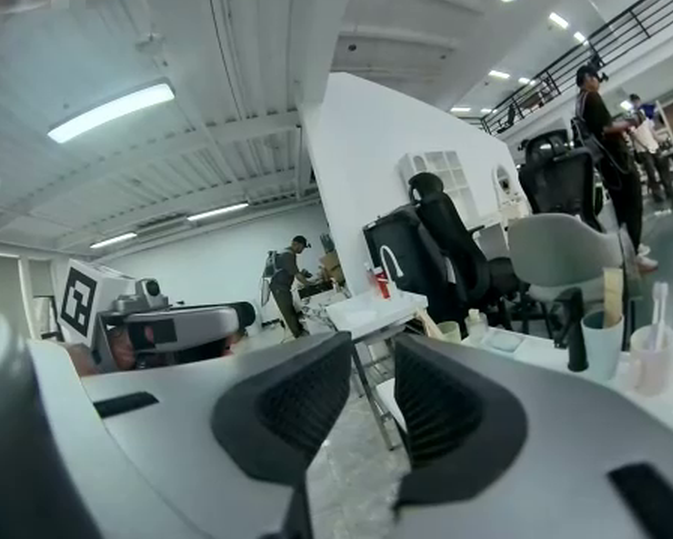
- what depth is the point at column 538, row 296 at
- 718 millimetres.
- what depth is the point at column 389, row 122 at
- 2673 millimetres.
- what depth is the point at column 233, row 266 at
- 4704 millimetres.
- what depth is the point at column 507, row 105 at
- 3907 millimetres.
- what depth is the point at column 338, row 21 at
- 936 millimetres.
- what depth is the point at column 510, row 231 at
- 652 millimetres.
